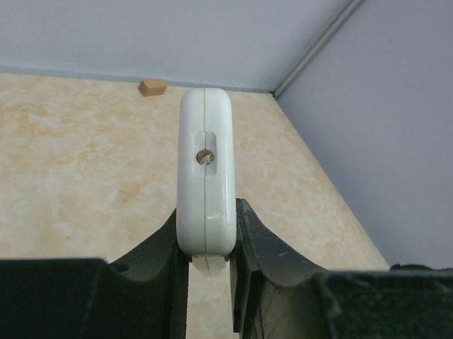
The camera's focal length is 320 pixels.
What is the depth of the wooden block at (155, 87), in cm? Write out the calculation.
True span ~ 5.4 cm
Endpoints: (139, 87), (166, 87)
Span in pixels = 166 - 139 = 27 px
Depth = focal length * true span / span in pixels = 320 * 5.4 / 27 = 64.0 cm
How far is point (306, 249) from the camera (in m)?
0.626
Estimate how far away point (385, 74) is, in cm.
76.9
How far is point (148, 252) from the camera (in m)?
0.089
